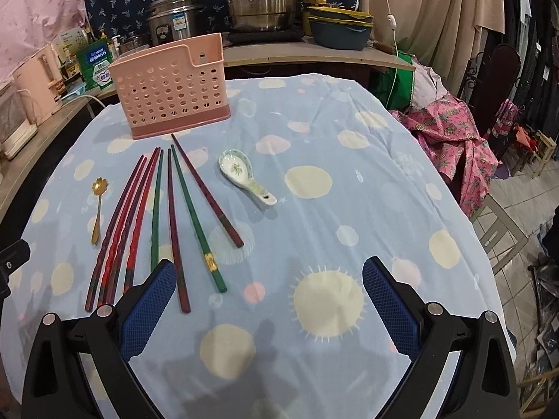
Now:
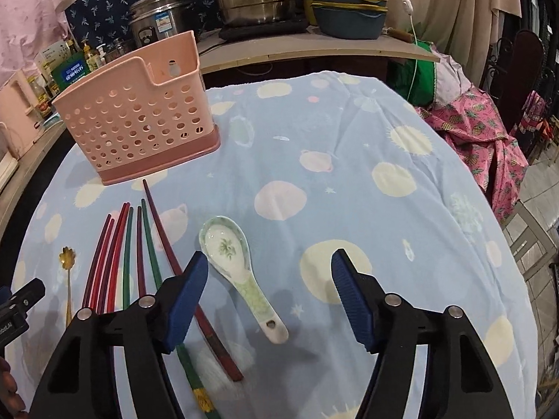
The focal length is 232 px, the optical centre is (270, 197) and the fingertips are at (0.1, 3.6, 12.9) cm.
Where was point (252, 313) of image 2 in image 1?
[252, 199]
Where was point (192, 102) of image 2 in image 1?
[216, 81]
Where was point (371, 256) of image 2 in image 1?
[332, 175]
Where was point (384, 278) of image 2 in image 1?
[340, 188]
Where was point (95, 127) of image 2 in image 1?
[141, 90]
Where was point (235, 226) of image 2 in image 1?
[243, 155]
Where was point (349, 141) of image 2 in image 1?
[324, 117]
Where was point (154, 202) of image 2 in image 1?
[181, 146]
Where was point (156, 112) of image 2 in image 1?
[190, 85]
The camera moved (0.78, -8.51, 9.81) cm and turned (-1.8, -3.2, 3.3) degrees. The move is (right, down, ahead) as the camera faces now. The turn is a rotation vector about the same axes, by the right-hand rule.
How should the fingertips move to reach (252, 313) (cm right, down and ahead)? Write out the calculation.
Same point in image 1: (252, 199)
Lens distortion: too large to triangulate
Depth ~ 15.3 cm
Right of the camera ~ -1.3 cm
Down from the camera ~ 8.5 cm
From the fingertips = (right, down, depth) - fingertips = (-1.3, 8.5, 15.3) - (0.1, 3.6, 12.9) = (-1.4, 4.9, 2.4) cm
Is that point where the fingertips would close? no
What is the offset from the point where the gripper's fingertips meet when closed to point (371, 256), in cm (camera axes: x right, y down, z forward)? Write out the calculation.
Same point in image 1: (332, 175)
Lens distortion: small
With the camera's turn undone = (332, 175) rotated by (1.8, 3.2, -3.3) degrees = (345, 163)
Disparity in y = 163 - 256 = -93 px
Pixels from centre = 163 - 197 = -34 px
Depth = (focal length * move down - pixels from centre * move ahead) / disparity = (232 * (-8.51) - (-34) * 9.81) / (-93) = (-1974.32 - (-333.54)) / (-93) = -1640.78 / (-93) = 17.6 cm
Right of the camera ~ 8.4 cm
Down from the camera ~ 4.9 cm
From the fingertips = (right, down, depth) - fingertips = (8.4, 4.9, 17.6) - (0.1, 3.6, 12.9) = (8.3, 1.3, 4.7) cm
Is that point where the fingertips would close? no
